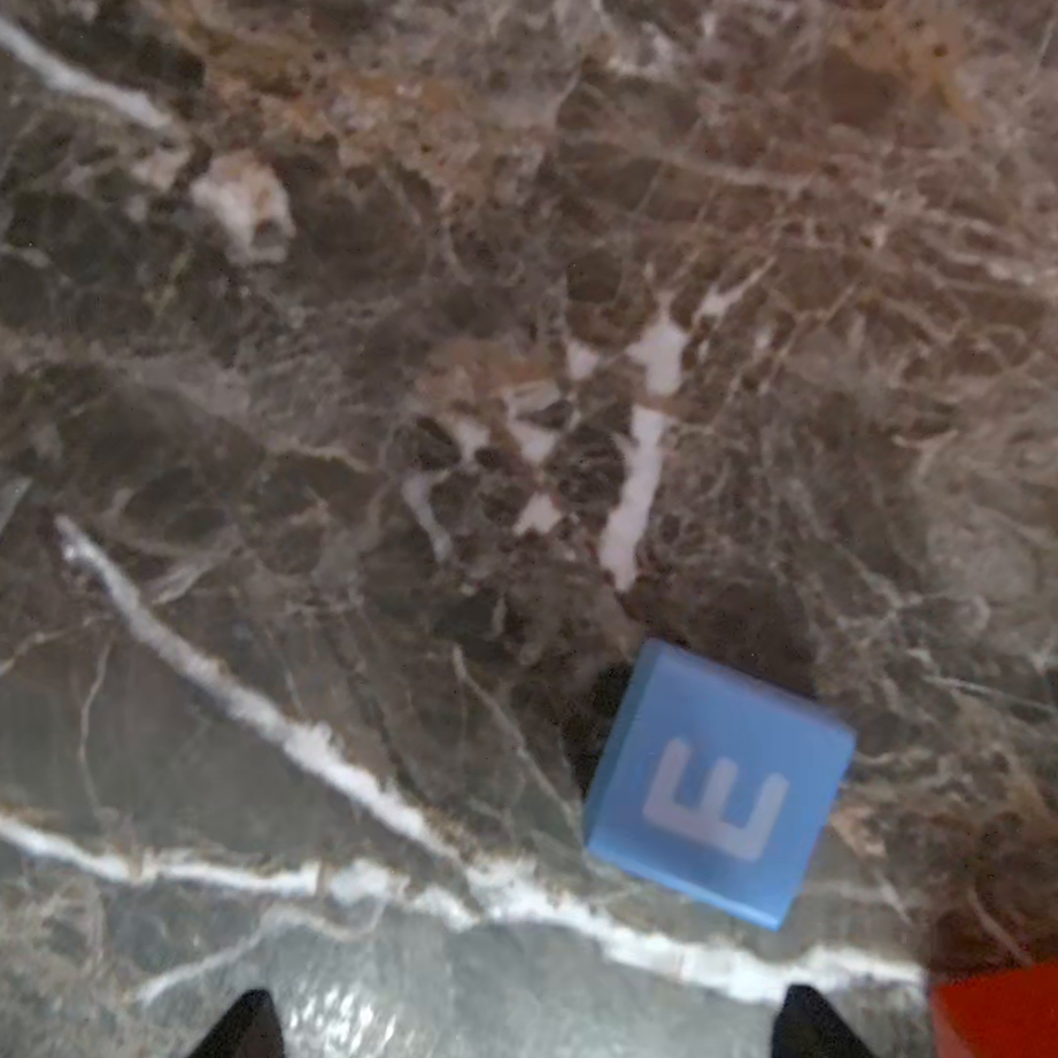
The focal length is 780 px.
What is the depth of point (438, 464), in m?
0.122
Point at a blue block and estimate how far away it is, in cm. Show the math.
Location: (723, 763)
Endpoints: (607, 742), (823, 828)
Apparent size = √((823 − 607)² + (828 − 742)²) = 232 px
Actual size ≈ 3.2 cm
Distance from the camera = focal length × actual size ÷ apparent size = 780 × 3.2 ÷ 232 = 10.8 cm
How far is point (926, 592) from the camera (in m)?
0.120
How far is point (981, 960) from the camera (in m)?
0.124
